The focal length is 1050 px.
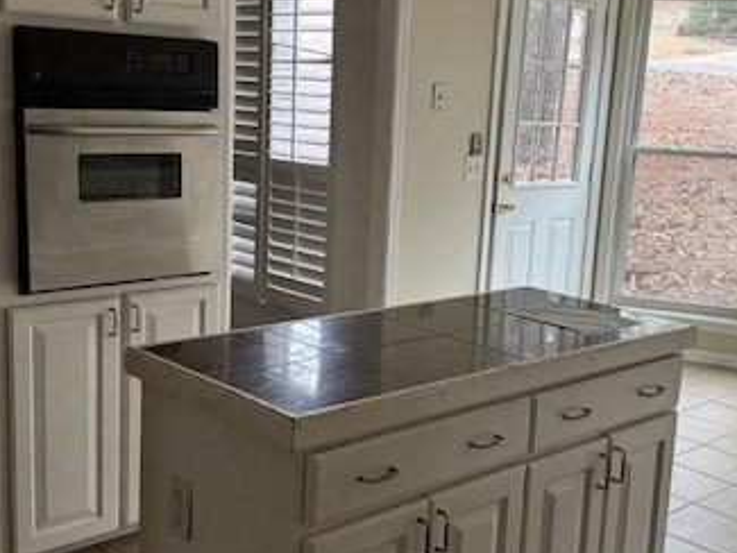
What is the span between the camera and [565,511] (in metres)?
2.31

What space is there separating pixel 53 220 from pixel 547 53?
304 centimetres

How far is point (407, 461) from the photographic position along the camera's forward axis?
195 cm

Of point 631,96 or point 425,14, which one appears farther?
point 631,96

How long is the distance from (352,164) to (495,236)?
2.81ft

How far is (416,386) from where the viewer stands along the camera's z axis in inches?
77.5

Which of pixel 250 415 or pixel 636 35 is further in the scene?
pixel 636 35

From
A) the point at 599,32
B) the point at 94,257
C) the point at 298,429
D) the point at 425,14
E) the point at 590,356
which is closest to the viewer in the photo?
the point at 298,429

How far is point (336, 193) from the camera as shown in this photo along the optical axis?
4.78m

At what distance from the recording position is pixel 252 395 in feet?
6.09

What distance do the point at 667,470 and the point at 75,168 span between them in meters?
1.78

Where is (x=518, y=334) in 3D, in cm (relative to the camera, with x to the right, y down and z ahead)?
(35, 13, 240)

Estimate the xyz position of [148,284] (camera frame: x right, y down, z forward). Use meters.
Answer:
(-0.66, 0.02, 3.20)

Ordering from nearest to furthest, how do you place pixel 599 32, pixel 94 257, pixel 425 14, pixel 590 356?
pixel 590 356 < pixel 94 257 < pixel 425 14 < pixel 599 32

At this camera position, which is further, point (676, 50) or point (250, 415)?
point (676, 50)

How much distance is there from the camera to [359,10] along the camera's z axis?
4.60 meters

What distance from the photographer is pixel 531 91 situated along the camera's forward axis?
518cm

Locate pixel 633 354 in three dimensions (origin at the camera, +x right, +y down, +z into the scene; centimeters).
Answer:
(61, 18, 239)

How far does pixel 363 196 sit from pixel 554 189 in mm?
1241

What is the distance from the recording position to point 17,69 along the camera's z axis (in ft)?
9.35

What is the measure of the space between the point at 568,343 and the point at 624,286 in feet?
11.9

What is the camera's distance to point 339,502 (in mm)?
1840

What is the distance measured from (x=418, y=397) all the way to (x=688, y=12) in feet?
13.9
